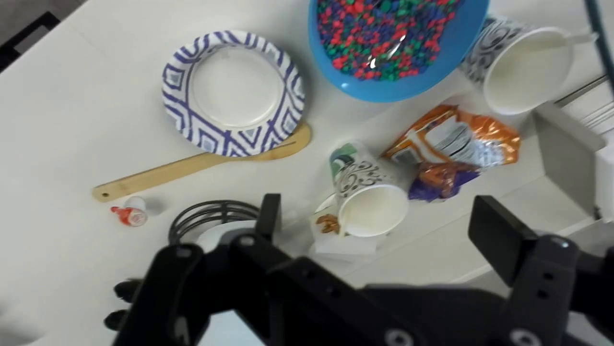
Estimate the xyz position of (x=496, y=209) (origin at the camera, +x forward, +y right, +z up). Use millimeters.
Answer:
(140, 75, -14)

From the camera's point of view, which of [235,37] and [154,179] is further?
[154,179]

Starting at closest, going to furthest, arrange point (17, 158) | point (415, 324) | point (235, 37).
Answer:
point (415, 324) < point (235, 37) < point (17, 158)

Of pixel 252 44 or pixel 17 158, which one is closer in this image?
pixel 252 44

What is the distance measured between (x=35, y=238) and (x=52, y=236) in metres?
0.021

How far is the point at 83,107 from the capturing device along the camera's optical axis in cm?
39.4

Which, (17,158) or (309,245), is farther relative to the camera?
(309,245)

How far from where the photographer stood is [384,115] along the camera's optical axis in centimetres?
47.2

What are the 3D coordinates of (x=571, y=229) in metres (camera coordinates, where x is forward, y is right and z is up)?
(0.744, 0.552, -0.118)

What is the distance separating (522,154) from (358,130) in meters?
0.294

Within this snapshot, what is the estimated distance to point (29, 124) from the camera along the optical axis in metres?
0.394

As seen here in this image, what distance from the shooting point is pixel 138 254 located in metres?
0.555

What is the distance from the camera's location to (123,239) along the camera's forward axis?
529 mm

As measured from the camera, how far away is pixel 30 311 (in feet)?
1.959

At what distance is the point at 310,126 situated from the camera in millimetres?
461

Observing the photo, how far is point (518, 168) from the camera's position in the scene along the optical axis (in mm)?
590

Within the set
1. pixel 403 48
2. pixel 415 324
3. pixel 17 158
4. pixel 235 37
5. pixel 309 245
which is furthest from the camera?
pixel 309 245

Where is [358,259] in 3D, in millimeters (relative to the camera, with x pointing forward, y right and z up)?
(677, 94, -163)

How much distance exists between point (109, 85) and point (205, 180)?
0.166 meters

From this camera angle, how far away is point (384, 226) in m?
0.429

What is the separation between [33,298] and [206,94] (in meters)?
0.478

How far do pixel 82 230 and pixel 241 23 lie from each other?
1.230 feet

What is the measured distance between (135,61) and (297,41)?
0.173m
